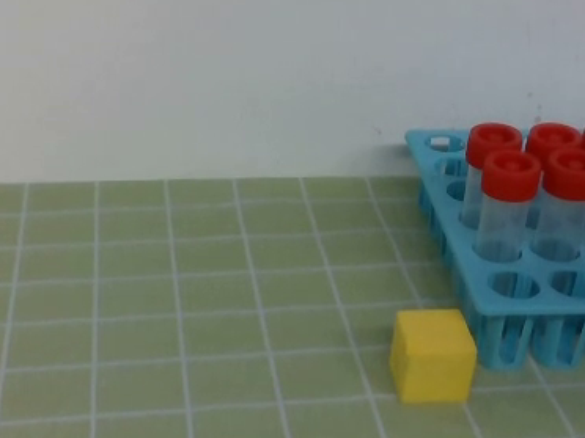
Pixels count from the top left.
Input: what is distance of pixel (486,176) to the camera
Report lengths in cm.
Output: Approximately 50.1 centimetres.
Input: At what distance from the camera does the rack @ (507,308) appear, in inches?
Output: Approximately 19.1 inches.
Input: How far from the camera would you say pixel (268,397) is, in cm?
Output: Pixel (268,397) sits about 49.1 centimetres away.
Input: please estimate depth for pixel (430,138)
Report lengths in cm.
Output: 64.9 centimetres.
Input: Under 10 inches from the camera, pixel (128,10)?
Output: No
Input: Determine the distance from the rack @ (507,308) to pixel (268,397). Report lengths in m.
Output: Around 0.130 metres.
